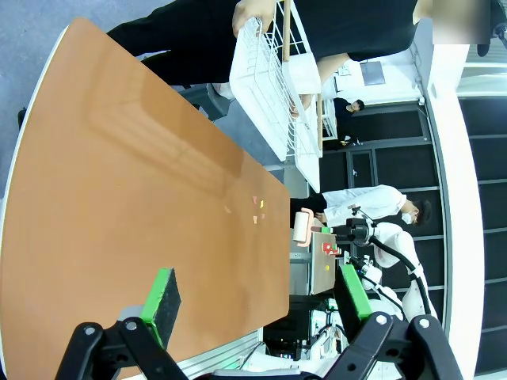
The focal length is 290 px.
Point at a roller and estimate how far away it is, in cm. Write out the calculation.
Location: (303, 222)
Opposite edges: (300, 246), (305, 208)
Size in the image = √((305 − 300)² + (246 − 208)²) = 38 px
Physical size ≈ 13.4 cm
Depth = focal length × physical size / size in the image = 290 × 13.4 / 38 = 102.3 cm
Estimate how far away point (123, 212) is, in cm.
43.9
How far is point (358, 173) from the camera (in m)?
3.62
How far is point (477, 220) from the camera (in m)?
2.69
